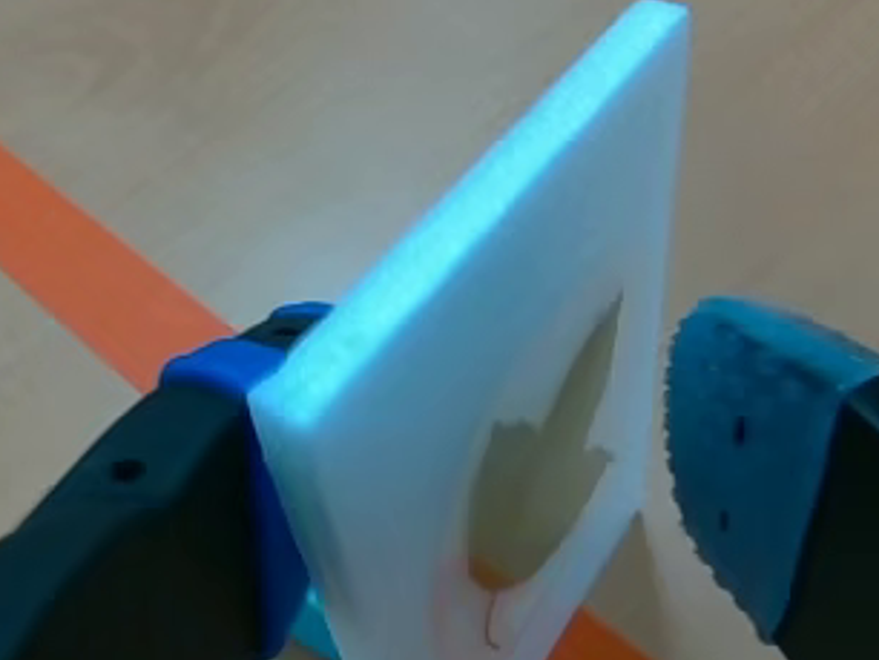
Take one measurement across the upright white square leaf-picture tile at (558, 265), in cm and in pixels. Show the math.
Actual size ≈ 7.5 cm
Edge pixels: (333, 628), (688, 58)
Apparent size = sqrt((688 - 333)^2 + (628 - 58)^2) = 672 px
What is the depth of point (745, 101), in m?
0.24
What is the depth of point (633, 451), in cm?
16.3
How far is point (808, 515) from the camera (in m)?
0.12
